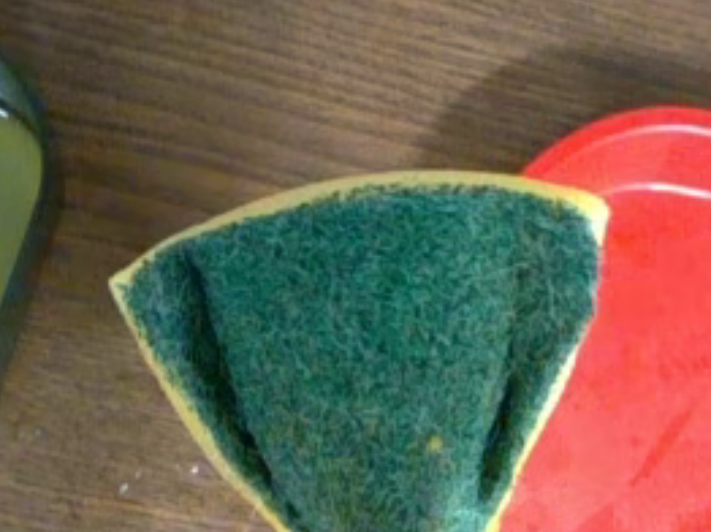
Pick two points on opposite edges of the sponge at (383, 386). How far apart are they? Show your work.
Real span ≈ 4.5 cm
Edge pixels: (211, 456), (591, 304)
Apparent span = √((591 - 211)² + (456 - 304)²) = 409 px
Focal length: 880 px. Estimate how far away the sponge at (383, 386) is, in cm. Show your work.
Distance = focal length × real span / apparent span = 880 × 4.5 / 409 = 9.7 cm
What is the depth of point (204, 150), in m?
0.20
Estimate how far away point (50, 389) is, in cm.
19.2
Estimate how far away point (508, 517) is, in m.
0.20
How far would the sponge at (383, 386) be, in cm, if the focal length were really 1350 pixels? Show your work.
Distance = focal length × real span / apparent span = 1350 × 4.5 / 409 = 14.9 cm
